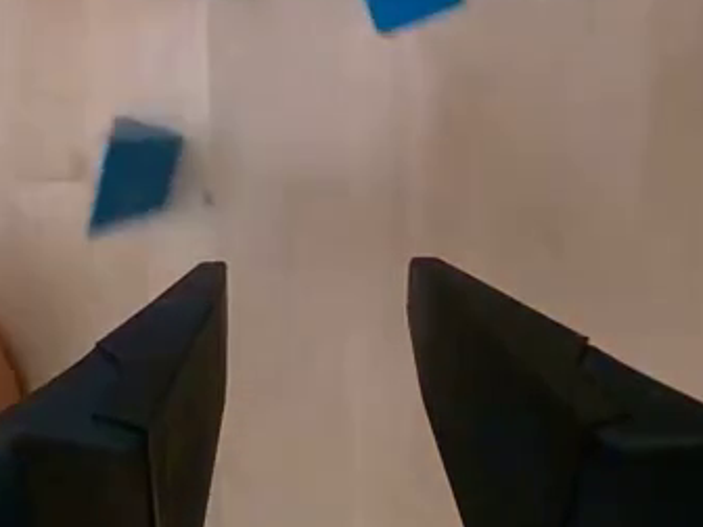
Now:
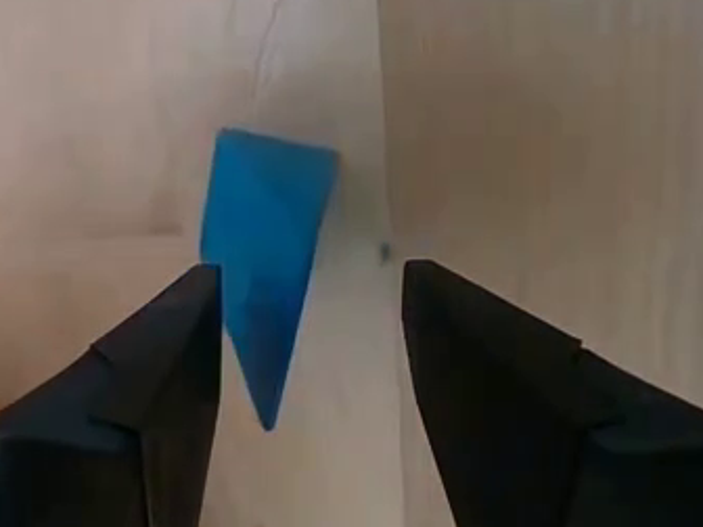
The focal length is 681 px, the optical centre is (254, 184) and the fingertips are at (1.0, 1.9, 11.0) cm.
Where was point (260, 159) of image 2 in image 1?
[133, 133]
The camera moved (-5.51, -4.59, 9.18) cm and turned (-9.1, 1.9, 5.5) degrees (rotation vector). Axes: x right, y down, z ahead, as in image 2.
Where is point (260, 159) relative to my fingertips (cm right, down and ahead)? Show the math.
Same point in image 1: (133, 133)
Lens distortion: small
With the camera's turn undone = (133, 133) rotated by (9.1, -1.9, -5.5) degrees = (97, 35)
Shift in x = 97 - 260 = -163 px
Pixels from centre = 97 - 254 = -157 px
Depth = (focal length * move right - pixels from centre * move ahead) / shift = (681 * (-5.51) - (-157) * 9.18) / (-163) = (-3752.31 - (-1441.26)) / (-163) = -2311.05 / (-163) = 14.2 cm
Right of the camera = (x - centre x) * depth / focal length = (260 - 254) * 14.2 / 681 = 0.1 cm
Down from the camera = (y - centre y) * depth / focal length = (159 - 184) * 14.2 / 681 = -0.5 cm
Offset = (right, down, depth) - fingertips = (0.1, -0.5, 14.2) - (1.0, 1.9, 11.0) = (-0.9, -2.4, 3.2) cm
Between the fingers? no
